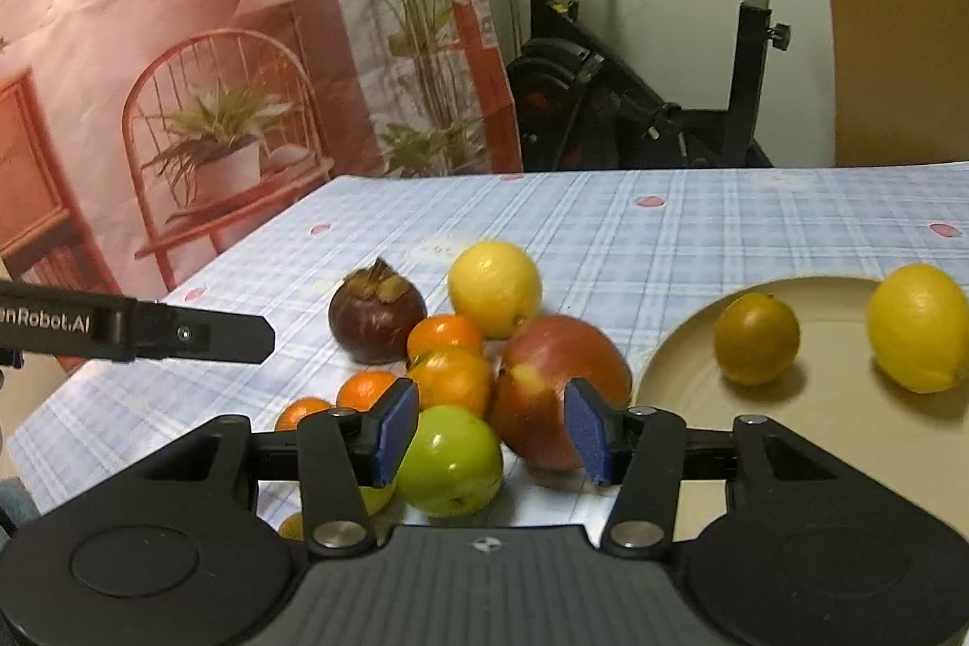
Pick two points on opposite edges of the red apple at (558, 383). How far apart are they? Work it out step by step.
Actual span ≈ 6.3 cm
Edges: (509, 447), (600, 331)
Span in pixels = √((600 - 509)² + (447 - 331)²) = 147 px
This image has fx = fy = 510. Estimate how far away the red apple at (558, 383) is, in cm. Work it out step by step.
Distance = focal length · actual span / span in pixels = 510 · 6.3 / 147 = 21.9 cm
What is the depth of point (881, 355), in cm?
18.2
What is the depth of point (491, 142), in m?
1.28
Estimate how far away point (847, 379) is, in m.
0.20
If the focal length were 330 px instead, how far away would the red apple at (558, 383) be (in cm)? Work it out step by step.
Distance = focal length · actual span / span in pixels = 330 · 6.3 / 147 = 14.1 cm
